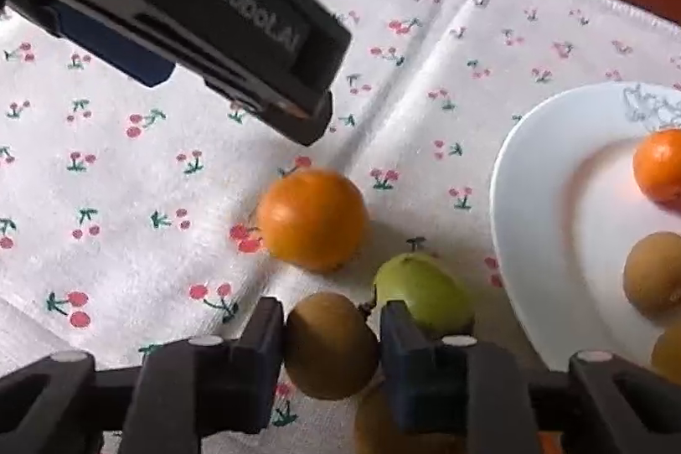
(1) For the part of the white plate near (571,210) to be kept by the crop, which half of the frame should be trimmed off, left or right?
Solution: left
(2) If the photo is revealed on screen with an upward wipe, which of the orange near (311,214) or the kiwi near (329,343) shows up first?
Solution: the kiwi
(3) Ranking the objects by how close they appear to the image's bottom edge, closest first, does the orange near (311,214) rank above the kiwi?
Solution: no
